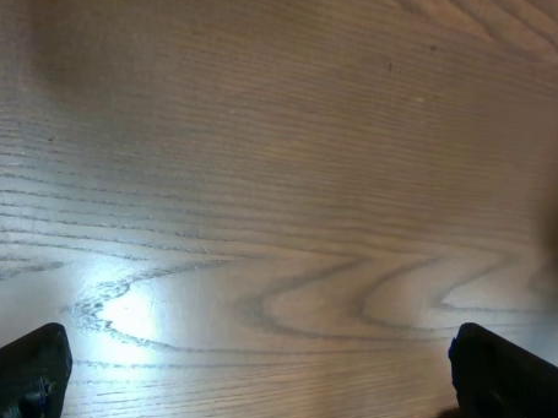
<question>The surface at x=379, y=402 or the surface at x=207, y=297: which one is nearer the camera?</question>
<answer>surface at x=207, y=297</answer>
<question>Camera-to-surface at x=260, y=196 range (inches)?</question>
<answer>10.5</answer>
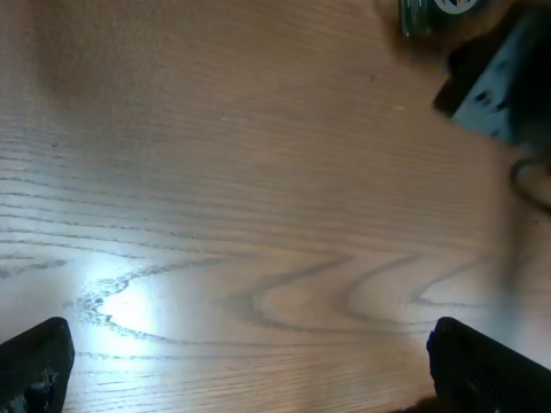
<question>The surface at x=147, y=335 or the surface at x=85, y=40: which one is nearer the camera?</question>
<answer>surface at x=85, y=40</answer>
<question>Camera-to-surface at x=281, y=73 range (inches)?</question>
<answer>9.7</answer>
